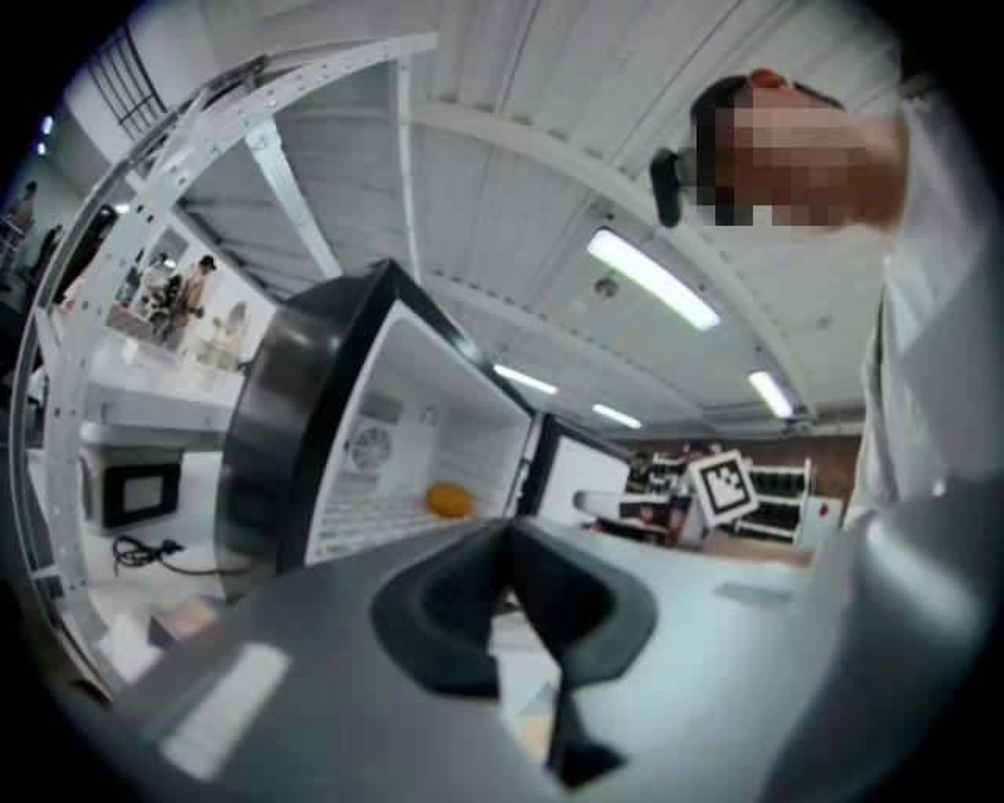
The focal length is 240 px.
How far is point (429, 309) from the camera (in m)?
0.193
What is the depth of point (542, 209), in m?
1.513
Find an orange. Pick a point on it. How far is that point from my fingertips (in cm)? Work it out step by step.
Where the fingertips would meet: pixel (520, 510), depth ≈ 11.0 cm
Orange: pixel (449, 499), depth ≈ 41.4 cm
Forward = object depth − fingertip depth = 41.4 − 11.0 = 30.4 cm
Right of the fingertips ≈ -11.0 cm
Down from the fingertips ≈ 12.9 cm
Straight-line distance = √(forward² + right² + down²) = √(30.4² + (-11.0)² + 12.9²) = 34.8 cm
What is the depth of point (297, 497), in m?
0.118
